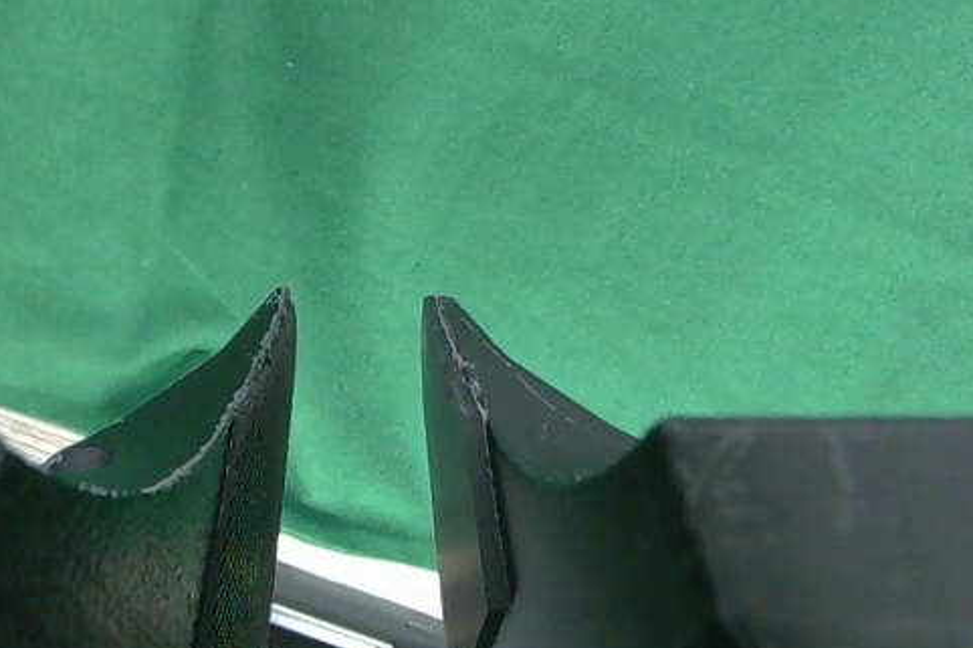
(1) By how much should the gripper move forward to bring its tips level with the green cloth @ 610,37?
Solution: Around 2.8in.
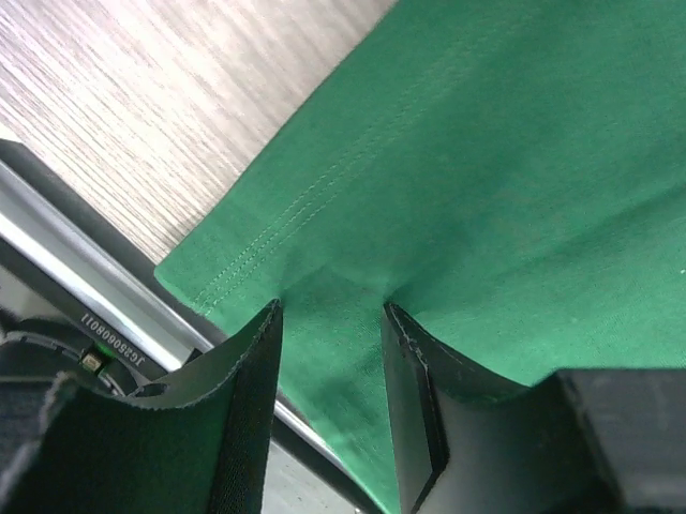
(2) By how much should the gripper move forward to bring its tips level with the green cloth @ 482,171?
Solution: Around 0.5in.
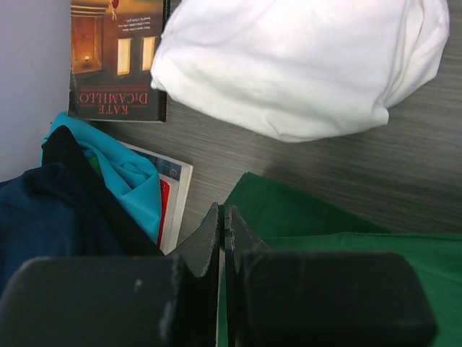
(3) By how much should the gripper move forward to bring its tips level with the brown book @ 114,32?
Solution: Around 10.2in.
